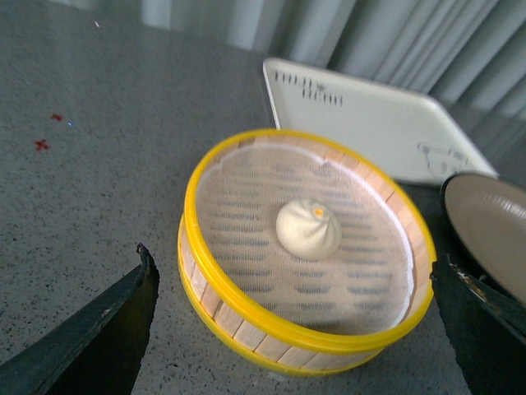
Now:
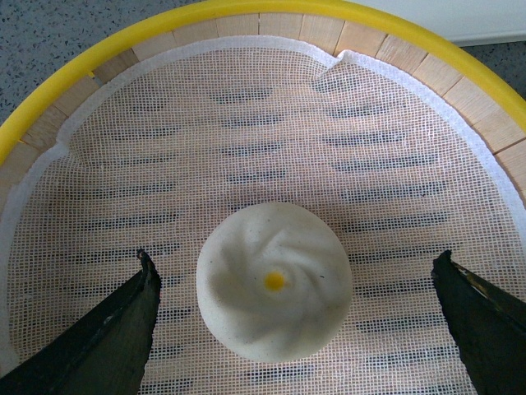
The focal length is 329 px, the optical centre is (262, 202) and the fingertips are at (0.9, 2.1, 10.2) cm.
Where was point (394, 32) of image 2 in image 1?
[347, 153]
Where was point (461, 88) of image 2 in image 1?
[371, 176]
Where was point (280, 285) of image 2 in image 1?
[321, 213]
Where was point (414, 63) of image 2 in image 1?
[354, 166]
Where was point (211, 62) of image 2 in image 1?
[275, 153]
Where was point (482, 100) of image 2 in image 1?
[378, 180]
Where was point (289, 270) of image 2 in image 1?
[323, 210]
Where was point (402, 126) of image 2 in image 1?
[350, 191]
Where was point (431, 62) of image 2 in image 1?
[360, 166]
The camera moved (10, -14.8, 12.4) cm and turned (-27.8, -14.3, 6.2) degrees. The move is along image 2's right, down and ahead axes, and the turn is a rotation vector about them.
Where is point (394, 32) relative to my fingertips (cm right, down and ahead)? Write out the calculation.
In image 1: (347, 153)
Lens distortion: small
Without the rotation = (347, 153) rotated by (27.8, 14.3, -6.2) degrees = (461, -79)
Disparity in y = -79 - 32 = -111 px
Pixels from centre = -79 - 202 = -281 px
Depth = (focal length * move down - pixels from centre * move ahead) / disparity = (329 * (-14.8) - (-281) * 12.4) / (-111) = (-4869.2 - (-3484.4)) / (-111) = -1384.8 / (-111) = 12.5 cm
Right of the camera = (x - centre x) * depth / focal length = (394 - 262) * 12.5 / 329 = 5.0 cm
Down from the camera = (y - centre y) * depth / focal length = (32 - 202) * 12.5 / 329 = -6.5 cm
Offset = (right, down, depth) - fingertips = (5.0, -6.5, 12.5) - (0.9, 2.1, 10.2) = (4.1, -8.6, 2.3) cm
Would the fingertips close on that exact spot? no
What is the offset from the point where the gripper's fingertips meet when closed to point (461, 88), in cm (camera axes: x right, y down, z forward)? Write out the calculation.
In image 1: (371, 176)
Lens distortion: small
Without the rotation = (371, 176) rotated by (27.8, 14.3, -6.2) degrees = (495, -48)
Disparity in y = -48 - 88 = -136 px
Pixels from centre = -48 - 202 = -250 px
Depth = (focal length * move down - pixels from centre * move ahead) / disparity = (329 * (-14.8) - (-250) * 12.4) / (-136) = (-4869.2 - (-3100)) / (-136) = -1769.2 / (-136) = 13.0 cm
Right of the camera ~ 8.0 cm
Down from the camera ~ -4.6 cm
Offset = (right, down, depth) - fingertips = (8.0, -4.6, 13.0) - (0.9, 2.1, 10.2) = (7.1, -6.7, 2.8) cm
Would the fingertips close on that exact spot? no
